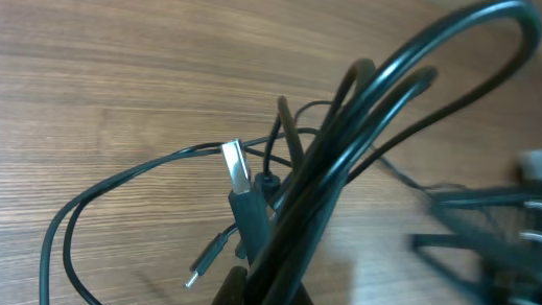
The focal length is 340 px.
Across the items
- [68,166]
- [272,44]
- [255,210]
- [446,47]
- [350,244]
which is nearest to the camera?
[255,210]

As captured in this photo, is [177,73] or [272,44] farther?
[272,44]

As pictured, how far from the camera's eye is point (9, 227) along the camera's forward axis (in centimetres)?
23.1

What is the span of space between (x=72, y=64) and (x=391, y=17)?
0.485 metres

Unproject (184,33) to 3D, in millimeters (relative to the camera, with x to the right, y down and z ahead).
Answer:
(-92, -126, 361)

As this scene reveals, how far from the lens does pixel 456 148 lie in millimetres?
520

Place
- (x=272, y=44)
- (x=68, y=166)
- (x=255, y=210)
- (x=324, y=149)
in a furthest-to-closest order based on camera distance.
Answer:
(x=272, y=44), (x=68, y=166), (x=255, y=210), (x=324, y=149)

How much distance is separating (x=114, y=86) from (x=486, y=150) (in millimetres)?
557

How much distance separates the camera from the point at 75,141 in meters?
0.272

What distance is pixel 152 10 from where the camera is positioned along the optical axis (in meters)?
0.353

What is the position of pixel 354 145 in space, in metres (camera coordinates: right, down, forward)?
(0.018, -0.001, 0.073)

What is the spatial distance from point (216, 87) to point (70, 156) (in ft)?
0.506

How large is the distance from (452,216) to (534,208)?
0.045 meters

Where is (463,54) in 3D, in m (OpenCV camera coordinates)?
(0.359, -0.182, 0.641)

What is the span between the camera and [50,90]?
277 millimetres

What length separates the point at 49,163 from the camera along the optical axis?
25.7cm

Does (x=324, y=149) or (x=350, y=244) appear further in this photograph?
(x=350, y=244)

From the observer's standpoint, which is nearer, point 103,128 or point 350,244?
point 103,128

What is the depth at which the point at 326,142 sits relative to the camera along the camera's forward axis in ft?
0.245

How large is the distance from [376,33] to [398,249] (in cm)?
32.6

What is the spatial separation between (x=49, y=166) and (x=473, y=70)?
688mm

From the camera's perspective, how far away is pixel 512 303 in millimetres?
235

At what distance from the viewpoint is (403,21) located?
581mm
